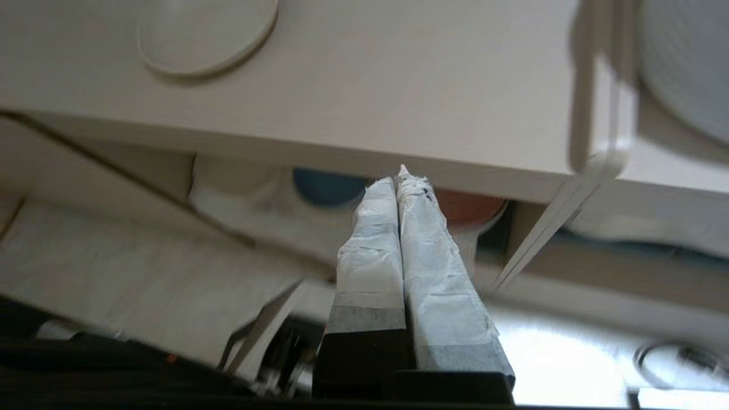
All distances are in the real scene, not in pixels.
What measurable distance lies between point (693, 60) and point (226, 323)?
1394 millimetres

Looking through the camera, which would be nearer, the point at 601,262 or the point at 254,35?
the point at 254,35

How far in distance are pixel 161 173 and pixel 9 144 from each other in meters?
0.263

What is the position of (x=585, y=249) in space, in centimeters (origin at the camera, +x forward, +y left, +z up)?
(73.7, -44.4, -8.9)

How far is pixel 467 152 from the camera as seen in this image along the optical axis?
337 millimetres

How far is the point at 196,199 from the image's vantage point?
0.921 metres

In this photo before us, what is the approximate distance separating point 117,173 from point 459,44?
71.8cm

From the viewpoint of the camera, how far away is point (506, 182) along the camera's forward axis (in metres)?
0.347

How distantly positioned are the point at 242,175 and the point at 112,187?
293 mm

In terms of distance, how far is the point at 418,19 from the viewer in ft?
1.301

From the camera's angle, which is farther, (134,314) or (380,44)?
(134,314)

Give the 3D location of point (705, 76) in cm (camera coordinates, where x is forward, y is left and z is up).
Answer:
(25.5, -23.9, 9.1)

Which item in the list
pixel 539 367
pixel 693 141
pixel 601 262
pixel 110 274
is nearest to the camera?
pixel 693 141

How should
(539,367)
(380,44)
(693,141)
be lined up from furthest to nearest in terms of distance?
(539,367), (380,44), (693,141)

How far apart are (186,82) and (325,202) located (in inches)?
16.82

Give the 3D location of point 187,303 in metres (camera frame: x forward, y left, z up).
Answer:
(1.378, 0.682, -0.370)

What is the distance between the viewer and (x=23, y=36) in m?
0.542

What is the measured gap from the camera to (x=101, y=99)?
46.3cm

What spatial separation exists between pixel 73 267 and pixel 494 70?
1.904m

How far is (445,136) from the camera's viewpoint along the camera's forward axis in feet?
1.138

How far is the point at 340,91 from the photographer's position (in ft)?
1.279

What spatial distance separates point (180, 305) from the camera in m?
1.381
